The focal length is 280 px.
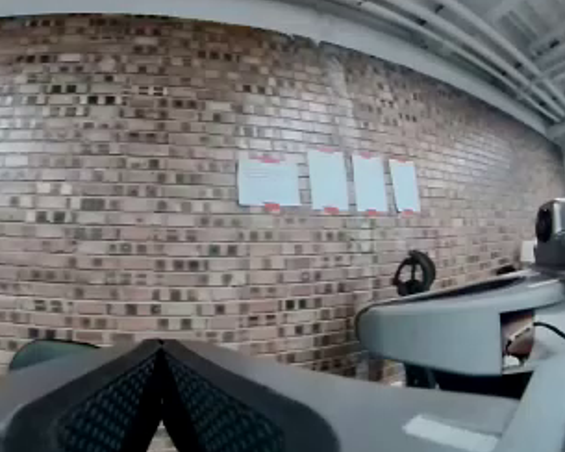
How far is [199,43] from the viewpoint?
4.069ft

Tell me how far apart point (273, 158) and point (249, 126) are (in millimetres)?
187

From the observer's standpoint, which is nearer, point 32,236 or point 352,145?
point 32,236

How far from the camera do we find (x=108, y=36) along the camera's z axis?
1012 millimetres

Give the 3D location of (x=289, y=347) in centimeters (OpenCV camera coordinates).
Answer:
(5.5, 53.3, 125.7)

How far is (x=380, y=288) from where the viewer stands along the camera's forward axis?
5.058ft

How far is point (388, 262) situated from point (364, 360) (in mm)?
509

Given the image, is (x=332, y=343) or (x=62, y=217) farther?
(x=332, y=343)

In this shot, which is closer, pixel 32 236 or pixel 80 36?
pixel 32 236

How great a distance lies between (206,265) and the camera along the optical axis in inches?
44.05

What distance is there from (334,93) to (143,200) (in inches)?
48.22

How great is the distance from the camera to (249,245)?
48.00 inches

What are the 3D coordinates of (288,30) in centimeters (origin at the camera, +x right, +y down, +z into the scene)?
(11.3, -114.4, 152.7)

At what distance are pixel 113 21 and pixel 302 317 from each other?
67.94 inches

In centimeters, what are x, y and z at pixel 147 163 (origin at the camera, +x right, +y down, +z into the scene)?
(-54.2, -26.1, 104.7)

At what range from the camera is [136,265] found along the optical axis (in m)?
0.982

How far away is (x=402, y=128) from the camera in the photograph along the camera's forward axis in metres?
1.833

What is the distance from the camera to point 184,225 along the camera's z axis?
43.06 inches

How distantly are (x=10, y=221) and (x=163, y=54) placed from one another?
3.507ft

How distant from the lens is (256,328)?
1.192 m

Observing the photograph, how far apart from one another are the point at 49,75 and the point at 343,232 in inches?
63.45
